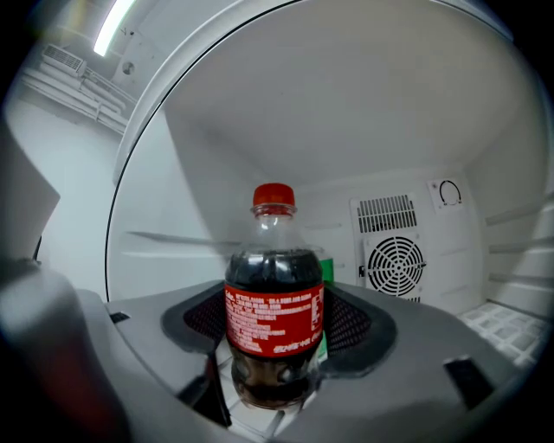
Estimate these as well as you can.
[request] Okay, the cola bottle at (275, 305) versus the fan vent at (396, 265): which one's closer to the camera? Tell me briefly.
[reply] Closer: the cola bottle
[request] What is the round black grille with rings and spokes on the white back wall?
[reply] It looks like a fan vent cover.
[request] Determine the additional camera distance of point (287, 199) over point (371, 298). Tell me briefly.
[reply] Looks like 3.0 centimetres.
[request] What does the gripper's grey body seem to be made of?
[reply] It seems to be made of plastic.
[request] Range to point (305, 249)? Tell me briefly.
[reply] 7.5 centimetres from the camera.
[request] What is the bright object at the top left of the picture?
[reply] It is a long ceiling light.
